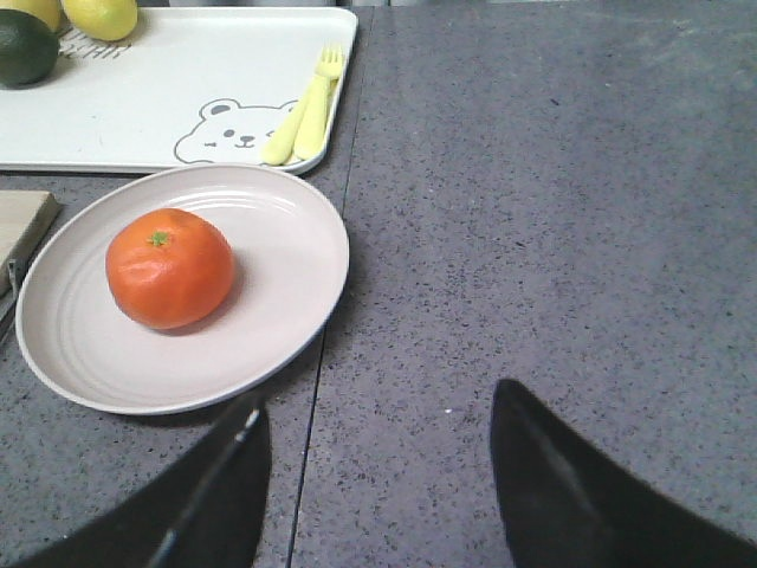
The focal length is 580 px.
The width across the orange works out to 70 millimetres.
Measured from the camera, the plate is 374 millimetres away.
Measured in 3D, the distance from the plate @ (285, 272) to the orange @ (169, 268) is 73 millimetres.
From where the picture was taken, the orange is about 328 millimetres away.
